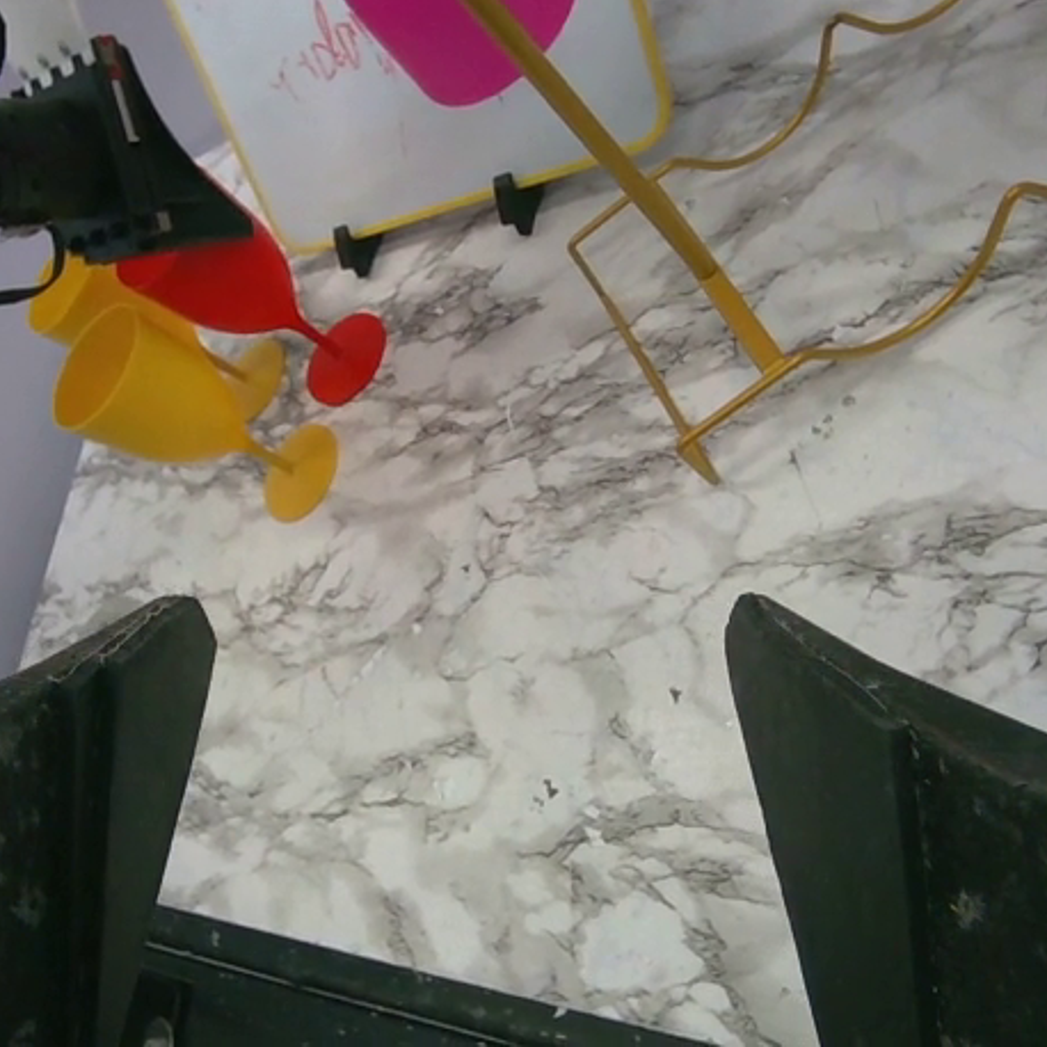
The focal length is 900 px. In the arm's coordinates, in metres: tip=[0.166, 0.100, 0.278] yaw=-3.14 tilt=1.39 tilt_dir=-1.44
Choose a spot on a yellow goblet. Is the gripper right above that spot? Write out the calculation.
Yellow goblet: pixel (138, 389)
Spot straight below the gripper: (911, 810)
Error right in the image ≈ -0.323 m
Error up in the image ≈ 0.242 m
Image right, in the arm's axes = (cos(yaw), sin(yaw)) = (cos(-3.14), sin(-3.14)) = (-1.000, -0.002)
Image up, in the arm's axes = (-sin(yaw), cos(yaw)) = (0.002, -1.000)
Move = error right × image right + error up × image up = -0.323 × (-1.000, -0.002) + 0.242 × (0.002, -1.000) = (0.323, -0.241) m
New position = tip + move = (0.166, 0.100) + (0.323, -0.241) = (0.489, -0.141) m
Distance to move = √(0.323² + (-0.241)²) = 0.403 m
Lined up (within 0.02 m)? 0.403 ≥ 0.02, so no
